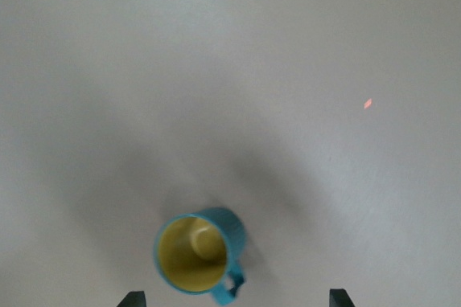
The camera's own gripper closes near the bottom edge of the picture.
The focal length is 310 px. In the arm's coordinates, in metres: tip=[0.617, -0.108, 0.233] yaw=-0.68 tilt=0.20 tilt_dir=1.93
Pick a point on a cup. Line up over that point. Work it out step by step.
Cup: at (200, 244)
Where the gripper would land: (279, 226)
Gap right in the picture: about -0.102 m
Gap up in the picture: about -0.026 m
Picture right, in the arm's axes = (cos(yaw), sin(yaw)) = (cos(-0.68), sin(-0.68)) = (0.778, -0.629)
Picture up, in the arm's axes = (-sin(yaw), cos(yaw)) = (0.629, 0.778)
Move = gap right * picture right + gap up * picture up = -0.102 * (0.778, -0.629) + (-0.026) * (0.629, 0.778) = (-0.096, 0.044) m
Goal = tip + move = (0.617, -0.108) + (-0.096, 0.044) = (0.521, -0.064) m
Distance to move = sqrt((-0.096)^2 + 0.044^2) = 0.106 m
Lined up to begin with (within 0.02 m)? 0.106 >= 0.02, so no
